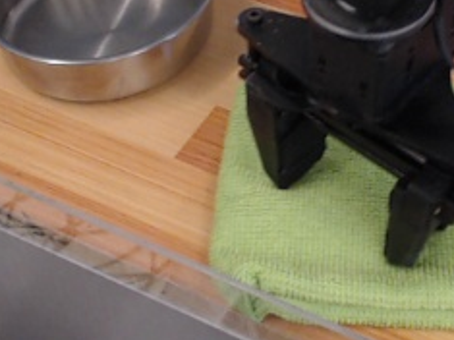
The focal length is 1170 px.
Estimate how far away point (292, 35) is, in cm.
39.0
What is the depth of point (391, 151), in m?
0.381
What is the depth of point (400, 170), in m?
0.380
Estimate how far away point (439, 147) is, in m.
0.360
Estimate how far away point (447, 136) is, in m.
0.363
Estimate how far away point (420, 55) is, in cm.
36.5
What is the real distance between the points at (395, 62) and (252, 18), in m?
0.066
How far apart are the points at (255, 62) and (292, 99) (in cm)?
1.9
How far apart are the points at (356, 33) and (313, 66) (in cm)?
3.9
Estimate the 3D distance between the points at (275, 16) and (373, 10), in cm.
7.4
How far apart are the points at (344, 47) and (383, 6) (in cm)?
2.7
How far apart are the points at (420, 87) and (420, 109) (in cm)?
0.9
